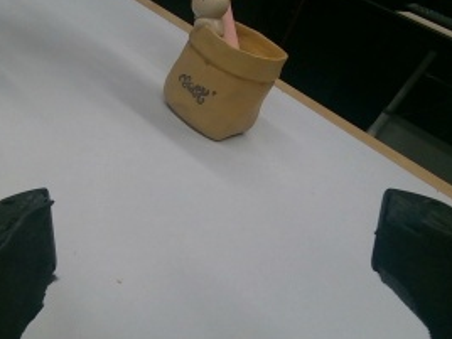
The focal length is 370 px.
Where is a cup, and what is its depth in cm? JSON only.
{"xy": [223, 81], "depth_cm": 27.6}
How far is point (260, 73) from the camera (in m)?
0.271
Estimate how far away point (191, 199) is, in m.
0.238
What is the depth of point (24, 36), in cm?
34.2
